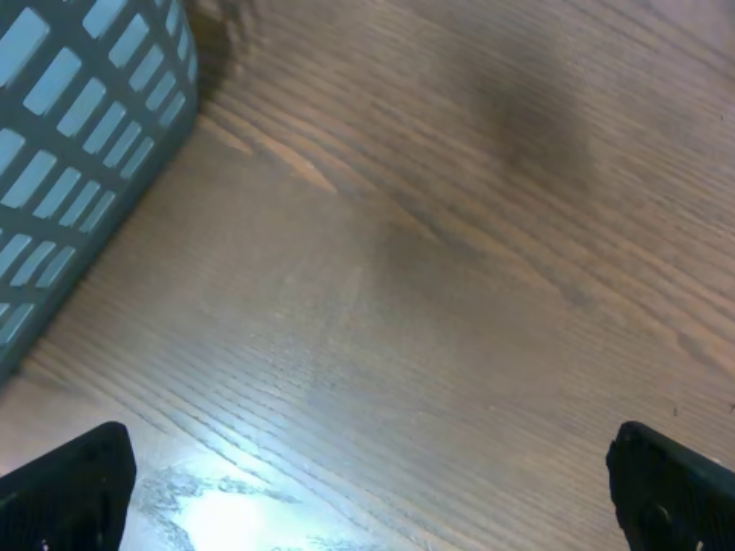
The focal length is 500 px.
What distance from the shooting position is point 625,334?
321 millimetres

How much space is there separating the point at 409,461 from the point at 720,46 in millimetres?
360

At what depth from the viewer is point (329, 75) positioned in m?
0.341

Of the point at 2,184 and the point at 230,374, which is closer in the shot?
the point at 2,184

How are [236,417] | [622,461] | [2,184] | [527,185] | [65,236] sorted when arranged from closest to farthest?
[622,461]
[2,184]
[65,236]
[236,417]
[527,185]

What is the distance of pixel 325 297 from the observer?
1.049 ft

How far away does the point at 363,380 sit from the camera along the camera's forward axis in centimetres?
31.3

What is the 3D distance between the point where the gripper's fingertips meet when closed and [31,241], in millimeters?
209

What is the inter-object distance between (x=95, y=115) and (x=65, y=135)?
18mm

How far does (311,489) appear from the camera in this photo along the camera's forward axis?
0.303 meters

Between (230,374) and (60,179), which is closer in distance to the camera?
(60,179)

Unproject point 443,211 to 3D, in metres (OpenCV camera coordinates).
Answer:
(0.050, -0.042, 0.329)

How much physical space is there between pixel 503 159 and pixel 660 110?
118mm

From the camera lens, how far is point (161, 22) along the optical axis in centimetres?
22.4

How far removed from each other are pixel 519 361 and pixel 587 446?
2.62 inches

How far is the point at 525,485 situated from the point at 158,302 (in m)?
0.258

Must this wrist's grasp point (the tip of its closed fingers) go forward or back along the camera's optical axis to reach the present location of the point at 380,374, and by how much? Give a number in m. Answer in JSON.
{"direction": "forward", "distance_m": 0.219}

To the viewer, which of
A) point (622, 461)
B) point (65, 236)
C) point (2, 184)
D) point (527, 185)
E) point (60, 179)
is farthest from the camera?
point (527, 185)

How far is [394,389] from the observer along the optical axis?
313mm

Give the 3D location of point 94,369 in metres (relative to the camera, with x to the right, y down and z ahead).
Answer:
(-0.172, 0.059, 0.310)

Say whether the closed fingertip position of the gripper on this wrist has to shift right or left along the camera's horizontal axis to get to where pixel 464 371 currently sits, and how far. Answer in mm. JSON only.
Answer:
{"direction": "right", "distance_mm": 63}

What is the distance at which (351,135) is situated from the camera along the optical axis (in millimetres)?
335

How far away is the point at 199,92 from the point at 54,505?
314mm

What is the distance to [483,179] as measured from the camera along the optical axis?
1.092 ft

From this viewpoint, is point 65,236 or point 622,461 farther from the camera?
point 65,236

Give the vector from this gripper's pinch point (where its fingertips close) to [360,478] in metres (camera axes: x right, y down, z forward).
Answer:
(-0.003, 0.091, 0.210)

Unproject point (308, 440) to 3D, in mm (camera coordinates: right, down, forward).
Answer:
(-37, 102, 307)
